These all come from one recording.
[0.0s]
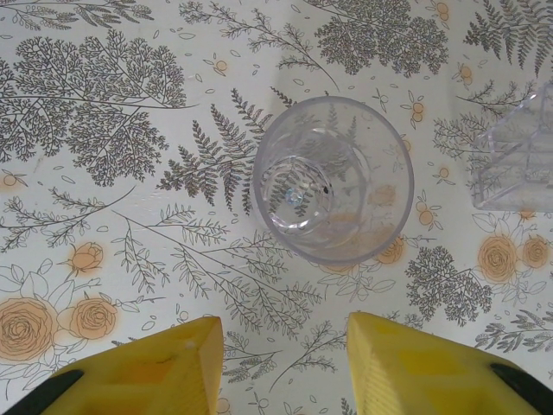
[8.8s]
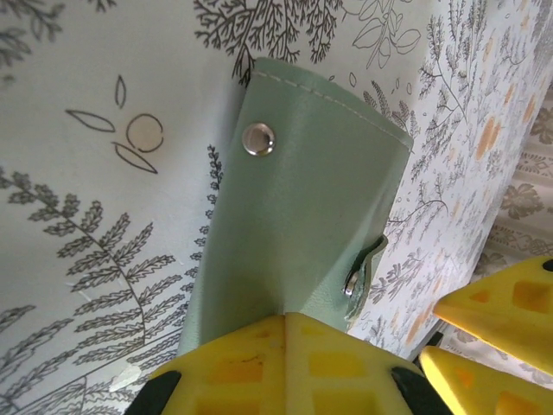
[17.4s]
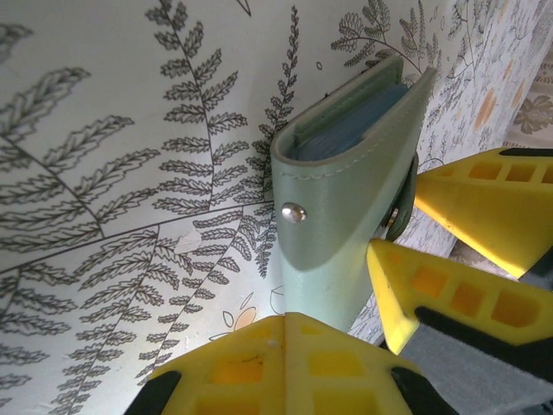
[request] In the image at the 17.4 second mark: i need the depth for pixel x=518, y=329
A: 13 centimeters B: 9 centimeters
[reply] B
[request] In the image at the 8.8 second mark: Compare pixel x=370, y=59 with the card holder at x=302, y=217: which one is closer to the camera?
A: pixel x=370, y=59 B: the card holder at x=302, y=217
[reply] B
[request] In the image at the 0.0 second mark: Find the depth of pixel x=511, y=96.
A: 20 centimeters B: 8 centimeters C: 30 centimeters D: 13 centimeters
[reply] C
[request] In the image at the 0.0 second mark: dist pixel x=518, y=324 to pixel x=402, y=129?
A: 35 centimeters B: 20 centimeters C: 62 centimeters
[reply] B
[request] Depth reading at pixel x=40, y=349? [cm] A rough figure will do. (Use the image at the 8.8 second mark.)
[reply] 6 centimeters
